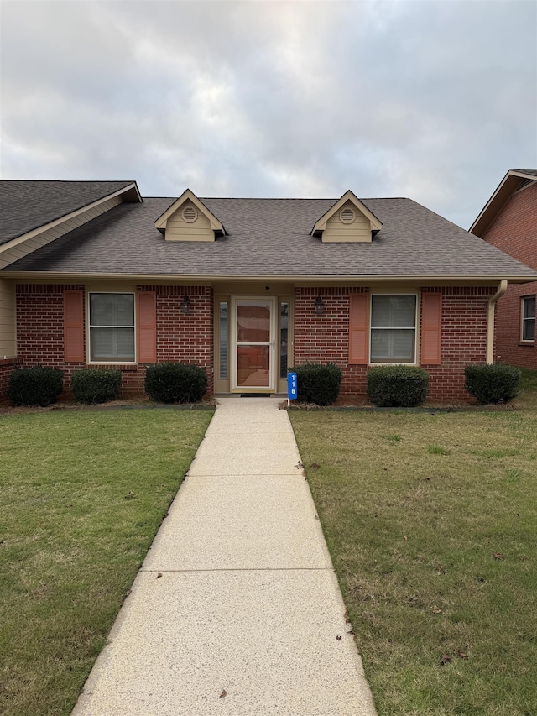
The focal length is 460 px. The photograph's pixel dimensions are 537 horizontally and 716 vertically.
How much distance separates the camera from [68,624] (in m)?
2.67

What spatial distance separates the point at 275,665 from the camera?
8.00 feet

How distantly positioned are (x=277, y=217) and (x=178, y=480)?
10.4 metres

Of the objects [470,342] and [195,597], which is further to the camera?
[470,342]

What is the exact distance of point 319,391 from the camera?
31.5ft

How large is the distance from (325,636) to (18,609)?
186 cm

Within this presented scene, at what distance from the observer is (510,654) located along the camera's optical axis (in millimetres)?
2455

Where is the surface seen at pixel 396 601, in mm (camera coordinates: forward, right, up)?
(2926, 808, -1537)

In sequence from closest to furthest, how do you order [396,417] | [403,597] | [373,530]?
1. [403,597]
2. [373,530]
3. [396,417]

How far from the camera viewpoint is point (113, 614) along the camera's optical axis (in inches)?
110

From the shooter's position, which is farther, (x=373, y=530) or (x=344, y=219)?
(x=344, y=219)

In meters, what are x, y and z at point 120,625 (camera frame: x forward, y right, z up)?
(2.73, -0.87, -1.58)

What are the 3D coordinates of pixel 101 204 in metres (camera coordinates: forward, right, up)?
(13.51, -4.88, 4.48)

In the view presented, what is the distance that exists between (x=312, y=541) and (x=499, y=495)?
2177 mm

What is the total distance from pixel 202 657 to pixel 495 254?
10.9 m

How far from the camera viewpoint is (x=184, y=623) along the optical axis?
2.78 metres

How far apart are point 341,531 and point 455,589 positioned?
41.3 inches

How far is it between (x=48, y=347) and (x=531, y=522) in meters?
9.84

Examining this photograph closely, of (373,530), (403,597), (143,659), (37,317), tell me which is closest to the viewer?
(143,659)

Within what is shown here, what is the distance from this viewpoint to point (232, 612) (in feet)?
9.47

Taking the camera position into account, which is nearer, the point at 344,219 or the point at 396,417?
the point at 396,417

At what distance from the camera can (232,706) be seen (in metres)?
2.17

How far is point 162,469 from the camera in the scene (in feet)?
17.9
